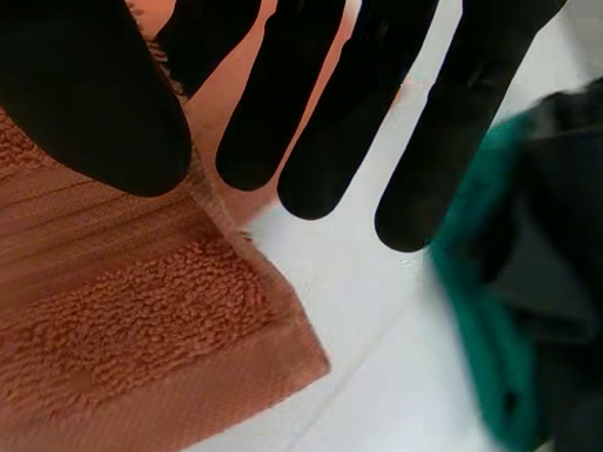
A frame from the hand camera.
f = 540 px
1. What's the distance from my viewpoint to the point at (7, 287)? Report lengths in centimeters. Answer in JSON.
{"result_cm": 14.1}
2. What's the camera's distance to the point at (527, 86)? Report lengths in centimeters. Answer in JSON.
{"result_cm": 53.2}
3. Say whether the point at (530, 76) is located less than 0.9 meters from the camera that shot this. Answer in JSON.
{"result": true}
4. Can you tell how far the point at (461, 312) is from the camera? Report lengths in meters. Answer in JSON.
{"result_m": 0.334}
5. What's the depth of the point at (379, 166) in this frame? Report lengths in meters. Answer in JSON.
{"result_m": 0.324}
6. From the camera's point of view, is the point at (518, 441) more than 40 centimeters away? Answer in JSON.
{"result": false}
